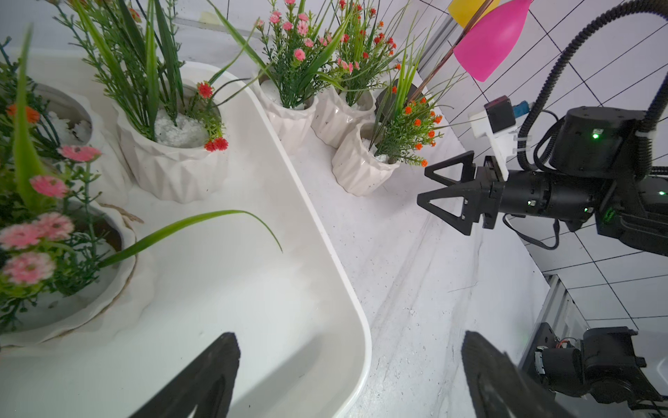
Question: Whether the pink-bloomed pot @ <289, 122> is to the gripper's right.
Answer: no

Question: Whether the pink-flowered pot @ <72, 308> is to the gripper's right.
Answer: no

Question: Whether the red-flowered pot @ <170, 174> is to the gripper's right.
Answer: no

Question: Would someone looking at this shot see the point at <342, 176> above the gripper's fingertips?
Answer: yes

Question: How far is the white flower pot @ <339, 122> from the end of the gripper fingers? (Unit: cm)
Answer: approx. 32.1 centimeters

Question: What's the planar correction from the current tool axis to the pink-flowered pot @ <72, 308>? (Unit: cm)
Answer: 15.9 centimeters left; 2.1 centimeters down

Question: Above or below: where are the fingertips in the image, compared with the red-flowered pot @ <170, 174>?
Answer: below

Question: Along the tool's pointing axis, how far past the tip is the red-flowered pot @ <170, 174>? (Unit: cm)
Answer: approx. 13.7 centimeters

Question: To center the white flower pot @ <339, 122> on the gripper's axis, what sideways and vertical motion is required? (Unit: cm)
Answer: 0.7 centimeters left; 3.6 centimeters up

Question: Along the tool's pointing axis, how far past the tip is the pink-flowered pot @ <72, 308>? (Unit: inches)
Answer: approx. 1.4 inches

